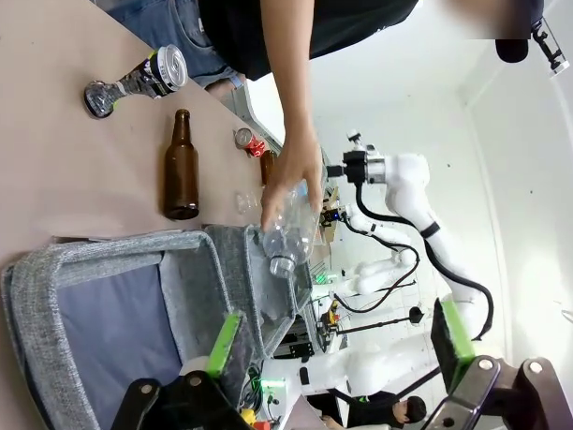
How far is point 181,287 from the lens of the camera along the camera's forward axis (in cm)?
46.3

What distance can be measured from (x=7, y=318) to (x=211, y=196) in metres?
0.500

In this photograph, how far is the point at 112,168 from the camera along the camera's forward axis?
39.4 centimetres

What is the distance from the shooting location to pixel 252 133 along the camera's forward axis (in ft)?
3.235

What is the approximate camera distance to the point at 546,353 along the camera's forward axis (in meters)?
2.122

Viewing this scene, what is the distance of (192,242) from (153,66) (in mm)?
219

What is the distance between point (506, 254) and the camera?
282.0cm

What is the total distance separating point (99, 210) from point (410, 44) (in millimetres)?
2714

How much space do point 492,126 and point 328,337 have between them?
2.391 meters

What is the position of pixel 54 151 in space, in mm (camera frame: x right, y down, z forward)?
(-247, -70, 299)

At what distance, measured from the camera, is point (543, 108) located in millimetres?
1846

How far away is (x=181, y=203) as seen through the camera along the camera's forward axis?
48.6 centimetres

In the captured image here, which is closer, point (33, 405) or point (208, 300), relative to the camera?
point (33, 405)

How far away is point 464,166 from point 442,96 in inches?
30.50

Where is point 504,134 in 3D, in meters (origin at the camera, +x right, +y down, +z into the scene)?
(1.926, -0.724, 2.518)

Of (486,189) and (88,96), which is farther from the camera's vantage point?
(486,189)

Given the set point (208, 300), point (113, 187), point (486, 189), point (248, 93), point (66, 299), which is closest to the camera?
point (66, 299)

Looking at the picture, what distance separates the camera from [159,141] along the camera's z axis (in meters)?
0.519

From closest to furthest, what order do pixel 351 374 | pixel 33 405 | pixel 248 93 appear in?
pixel 33 405 < pixel 351 374 < pixel 248 93

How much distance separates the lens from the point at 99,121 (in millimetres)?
379

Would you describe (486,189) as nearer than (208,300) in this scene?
No

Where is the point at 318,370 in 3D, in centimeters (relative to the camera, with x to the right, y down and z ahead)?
(9.8, 46.7, 94.6)

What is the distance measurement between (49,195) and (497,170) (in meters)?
3.365
